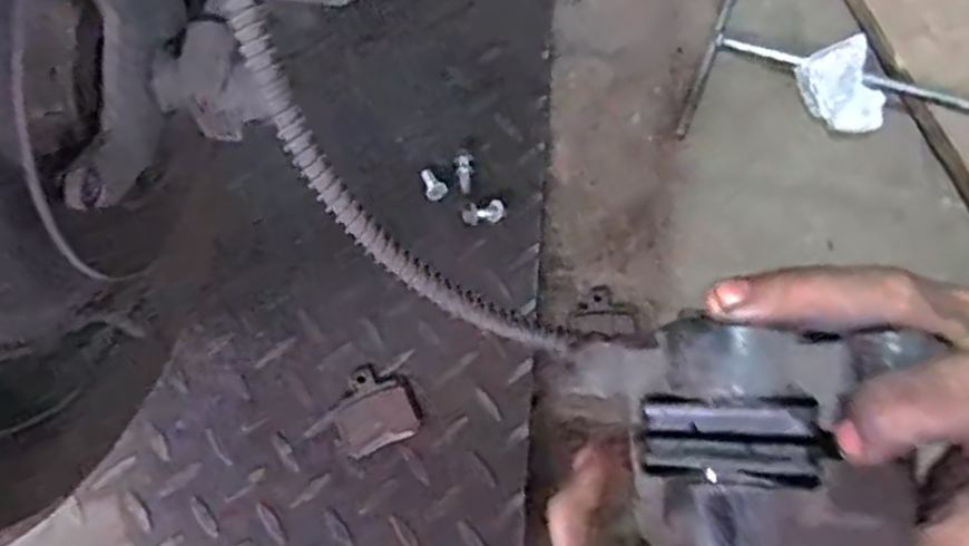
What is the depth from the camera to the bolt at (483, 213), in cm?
60.5
